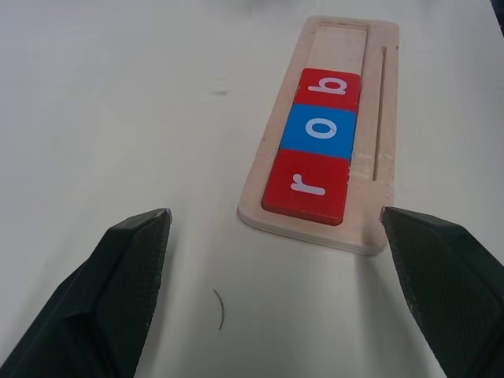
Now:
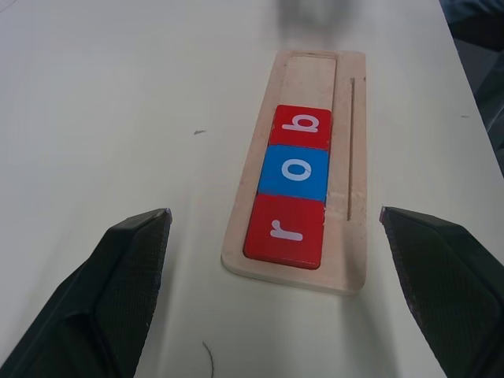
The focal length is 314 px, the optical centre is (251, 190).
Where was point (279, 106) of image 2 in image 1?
[305, 69]
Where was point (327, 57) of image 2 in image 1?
[357, 28]
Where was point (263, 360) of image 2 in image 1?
[276, 312]
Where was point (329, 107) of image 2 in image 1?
[358, 72]
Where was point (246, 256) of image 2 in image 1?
[264, 208]
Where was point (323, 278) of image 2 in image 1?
[345, 234]
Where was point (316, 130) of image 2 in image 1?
[343, 92]
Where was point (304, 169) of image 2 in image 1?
[329, 128]
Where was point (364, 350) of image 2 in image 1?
[385, 310]
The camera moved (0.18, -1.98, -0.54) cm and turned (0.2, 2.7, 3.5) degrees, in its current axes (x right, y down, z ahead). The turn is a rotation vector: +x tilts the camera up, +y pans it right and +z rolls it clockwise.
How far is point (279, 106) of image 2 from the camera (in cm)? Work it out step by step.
In image 1: (305, 69)
Lens distortion: small
Corrected for the turn = (305, 69) rotated by (-0.2, -2.7, -3.5) degrees = (282, 68)
Shift in y = 68 - 106 = -38 px
Pixels from centre = 68 - 190 = -122 px
Depth = (focal length · move down - pixels from centre · move ahead) / shift = (314 · (-1.98) - (-122) · (-0.54)) / (-38) = (-621.72 - 65.88) / (-38) = -687.6 / (-38) = 18.1 cm
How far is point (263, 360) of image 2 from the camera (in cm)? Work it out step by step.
In image 1: (276, 312)
Lens distortion: small
Corrected for the turn = (276, 312) rotated by (-0.2, -2.7, -3.5) degrees = (269, 312)
Shift in y = 312 - 360 = -48 px
Pixels from centre = 312 - 190 = 122 px
Depth = (focal length · move down - pixels from centre · move ahead) / shift = (314 · (-1.98) - 122 · (-0.54)) / (-48) = (-621.72 - (-65.88)) / (-48) = -555.84 / (-48) = 11.6 cm
